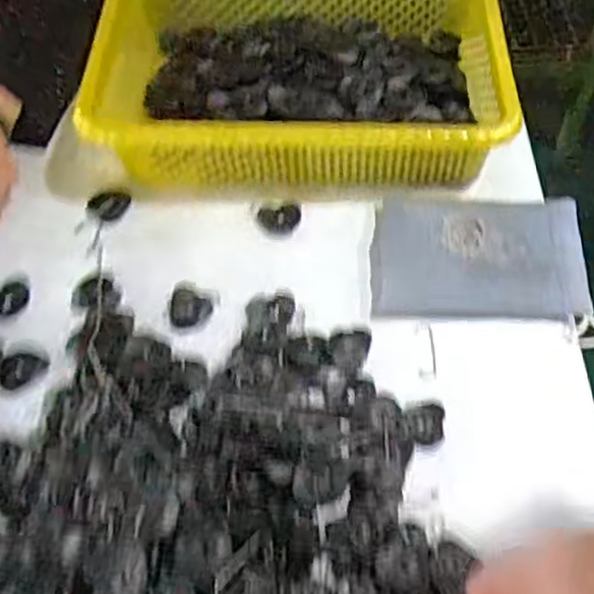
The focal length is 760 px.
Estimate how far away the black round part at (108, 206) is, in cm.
63.8
